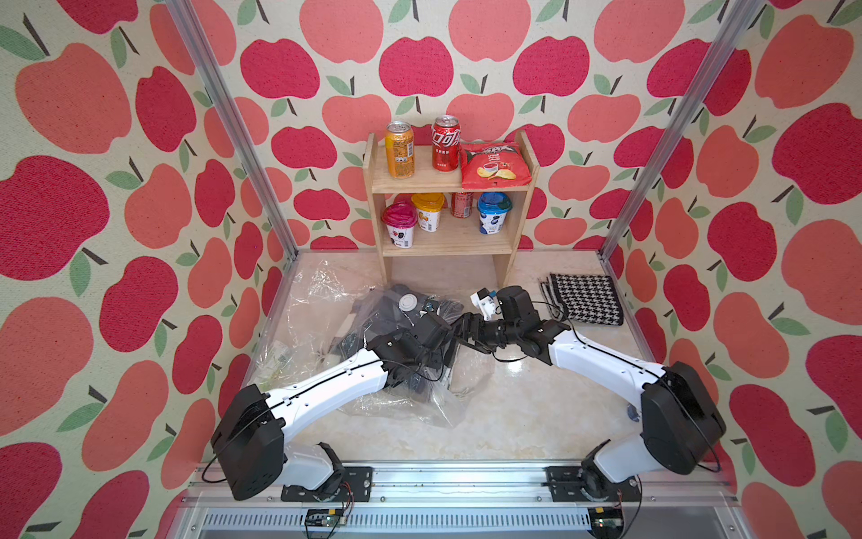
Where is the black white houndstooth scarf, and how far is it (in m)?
(595, 298), 1.042 m
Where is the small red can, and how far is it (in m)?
(461, 204), 0.982 m
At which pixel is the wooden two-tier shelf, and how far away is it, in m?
(460, 236), 0.986 m
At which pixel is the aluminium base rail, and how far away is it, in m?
(712, 510), 0.730 m
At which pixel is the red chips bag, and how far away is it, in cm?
(484, 165), 76.3 cm
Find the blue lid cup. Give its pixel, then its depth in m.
(494, 207), 0.910 m
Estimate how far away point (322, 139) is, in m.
0.949
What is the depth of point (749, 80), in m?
0.700
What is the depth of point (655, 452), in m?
0.476
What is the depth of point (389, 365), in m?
0.547
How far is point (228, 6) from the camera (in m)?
0.721
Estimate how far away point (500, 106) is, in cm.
88.9
